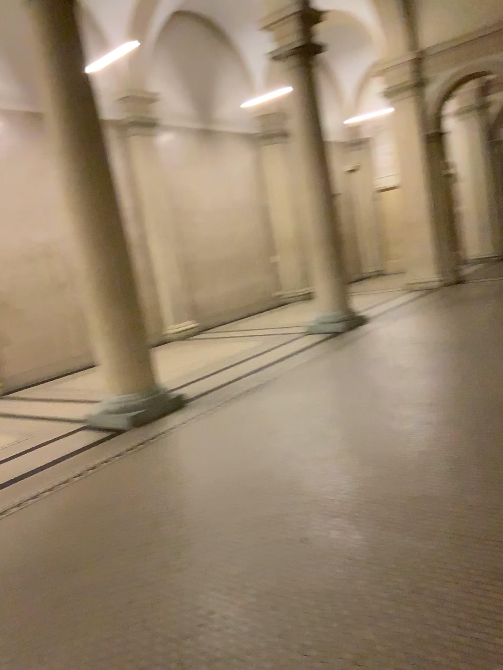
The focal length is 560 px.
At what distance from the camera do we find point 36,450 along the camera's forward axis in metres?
4.89

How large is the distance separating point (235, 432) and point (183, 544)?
175cm

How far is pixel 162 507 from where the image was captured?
3342 millimetres

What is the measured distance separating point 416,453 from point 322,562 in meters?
1.26

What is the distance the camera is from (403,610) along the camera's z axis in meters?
2.08

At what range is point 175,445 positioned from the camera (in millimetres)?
4523

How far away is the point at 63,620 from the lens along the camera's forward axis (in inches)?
94.2

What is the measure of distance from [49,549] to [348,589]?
1.71m

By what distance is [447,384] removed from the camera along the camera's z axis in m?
4.66

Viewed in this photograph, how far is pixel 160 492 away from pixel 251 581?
1312 mm

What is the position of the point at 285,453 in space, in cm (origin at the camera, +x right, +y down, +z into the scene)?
(25, 88, 390)

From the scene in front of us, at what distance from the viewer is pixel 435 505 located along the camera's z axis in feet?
9.15

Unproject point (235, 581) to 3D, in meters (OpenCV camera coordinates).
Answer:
(-0.06, 1.11, 2.45)

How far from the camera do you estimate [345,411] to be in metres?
4.53

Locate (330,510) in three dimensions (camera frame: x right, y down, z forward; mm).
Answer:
(419, 961, 2928)

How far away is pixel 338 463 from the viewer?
353 centimetres
